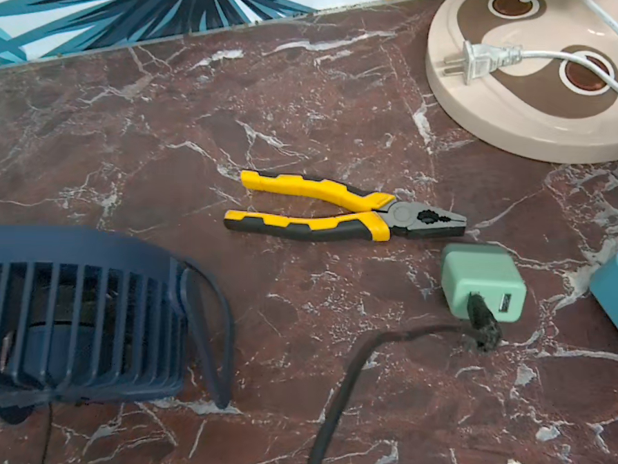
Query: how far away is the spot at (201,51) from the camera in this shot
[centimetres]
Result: Roughly 48 centimetres from the viewpoint.
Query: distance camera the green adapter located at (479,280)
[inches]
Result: About 11 inches from the camera.
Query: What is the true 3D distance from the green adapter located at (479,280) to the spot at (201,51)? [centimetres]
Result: It's about 36 centimetres.
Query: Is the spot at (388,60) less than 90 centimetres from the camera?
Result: Yes
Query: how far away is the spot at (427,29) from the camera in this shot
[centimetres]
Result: It's 45 centimetres away.
